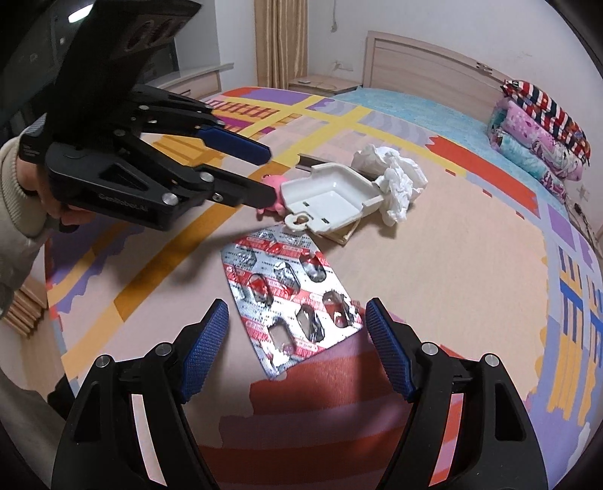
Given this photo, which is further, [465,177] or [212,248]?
[465,177]

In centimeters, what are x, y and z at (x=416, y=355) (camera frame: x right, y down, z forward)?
(4.3, 4.1, 7.2)

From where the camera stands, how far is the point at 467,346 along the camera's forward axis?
10.9 cm

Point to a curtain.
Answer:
(281, 42)

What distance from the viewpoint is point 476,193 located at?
19.0 centimetres

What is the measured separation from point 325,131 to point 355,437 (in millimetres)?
294

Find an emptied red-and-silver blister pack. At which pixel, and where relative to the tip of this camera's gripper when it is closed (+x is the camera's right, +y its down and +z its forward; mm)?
(290, 298), offset (-7, -8, -3)

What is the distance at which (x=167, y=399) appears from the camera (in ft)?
0.162

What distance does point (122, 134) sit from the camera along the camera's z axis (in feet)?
0.278

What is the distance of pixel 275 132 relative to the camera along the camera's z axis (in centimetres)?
26.1

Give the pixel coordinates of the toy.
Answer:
(280, 205)

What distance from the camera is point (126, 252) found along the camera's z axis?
0.162 meters

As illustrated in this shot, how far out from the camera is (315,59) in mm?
1608

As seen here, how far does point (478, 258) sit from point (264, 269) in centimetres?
16.4

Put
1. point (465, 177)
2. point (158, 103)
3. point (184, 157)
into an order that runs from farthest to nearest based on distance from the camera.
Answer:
point (184, 157) > point (465, 177) > point (158, 103)

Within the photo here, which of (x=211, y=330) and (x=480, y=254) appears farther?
(x=480, y=254)

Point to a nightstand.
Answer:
(320, 83)

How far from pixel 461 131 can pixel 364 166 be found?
4.147ft

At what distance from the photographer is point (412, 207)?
0.179 metres

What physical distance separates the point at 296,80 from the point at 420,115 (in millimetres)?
1099

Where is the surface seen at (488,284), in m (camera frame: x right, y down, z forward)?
(0.142, 0.029, 0.131)
